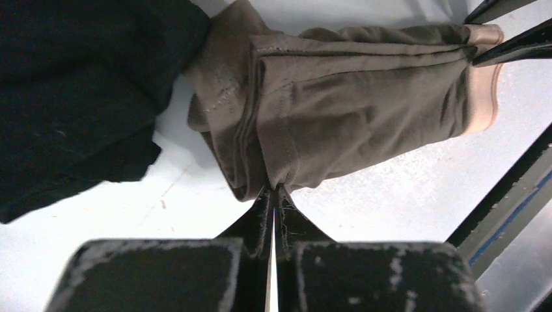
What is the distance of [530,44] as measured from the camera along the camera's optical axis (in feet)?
0.540

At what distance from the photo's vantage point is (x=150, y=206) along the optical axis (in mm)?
160

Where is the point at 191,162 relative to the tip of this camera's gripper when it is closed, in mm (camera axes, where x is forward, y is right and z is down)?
(11, -48, -15)

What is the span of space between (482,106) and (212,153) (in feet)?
0.677

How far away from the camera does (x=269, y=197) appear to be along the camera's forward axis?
0.122 m

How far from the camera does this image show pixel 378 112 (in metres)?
0.173

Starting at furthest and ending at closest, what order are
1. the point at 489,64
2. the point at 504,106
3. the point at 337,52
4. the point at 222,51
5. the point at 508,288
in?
the point at 508,288
the point at 504,106
the point at 489,64
the point at 337,52
the point at 222,51

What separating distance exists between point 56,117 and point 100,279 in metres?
0.095

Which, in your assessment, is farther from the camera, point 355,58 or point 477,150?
point 477,150

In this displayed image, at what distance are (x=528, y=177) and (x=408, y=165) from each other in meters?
0.240

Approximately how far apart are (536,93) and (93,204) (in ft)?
1.331

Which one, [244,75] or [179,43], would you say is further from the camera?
[244,75]

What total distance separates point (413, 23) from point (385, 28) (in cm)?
3.1

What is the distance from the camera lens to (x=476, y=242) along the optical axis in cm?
37.2

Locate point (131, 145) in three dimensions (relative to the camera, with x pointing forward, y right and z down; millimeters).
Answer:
(129, -67, -5)

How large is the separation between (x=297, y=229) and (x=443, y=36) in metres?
0.183

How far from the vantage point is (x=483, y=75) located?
21.2 centimetres

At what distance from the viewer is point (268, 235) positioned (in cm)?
8.4

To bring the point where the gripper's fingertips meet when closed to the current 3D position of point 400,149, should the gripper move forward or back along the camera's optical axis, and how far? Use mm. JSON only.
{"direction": "forward", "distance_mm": 46}

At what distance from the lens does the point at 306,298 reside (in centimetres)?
3.1

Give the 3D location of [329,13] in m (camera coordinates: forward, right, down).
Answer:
(0.159, 0.029, -0.082)

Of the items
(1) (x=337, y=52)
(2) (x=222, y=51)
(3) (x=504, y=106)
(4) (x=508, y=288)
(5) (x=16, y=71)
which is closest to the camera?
(5) (x=16, y=71)

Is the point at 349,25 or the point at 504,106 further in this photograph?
the point at 504,106

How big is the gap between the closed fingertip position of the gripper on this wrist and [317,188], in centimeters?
6.9

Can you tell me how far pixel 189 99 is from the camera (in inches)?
5.74

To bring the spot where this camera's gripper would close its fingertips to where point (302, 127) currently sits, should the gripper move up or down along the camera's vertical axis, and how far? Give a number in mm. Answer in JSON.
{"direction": "up", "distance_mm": 35}

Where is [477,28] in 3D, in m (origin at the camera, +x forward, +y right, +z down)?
(0.198, 0.142, -0.091)
